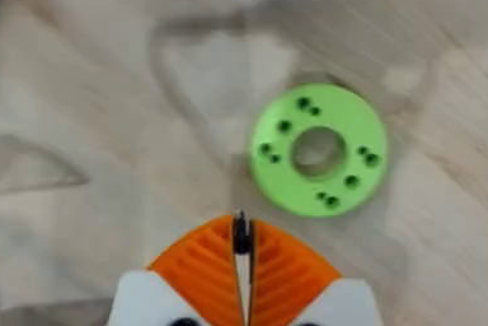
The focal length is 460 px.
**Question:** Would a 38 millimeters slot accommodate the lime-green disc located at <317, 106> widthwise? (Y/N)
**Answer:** N

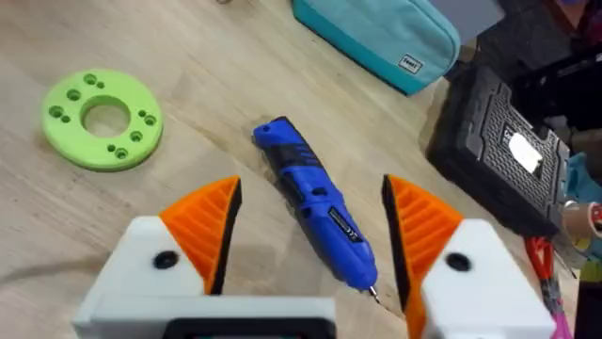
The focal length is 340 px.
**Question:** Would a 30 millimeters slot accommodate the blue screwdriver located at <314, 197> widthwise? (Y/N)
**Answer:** N

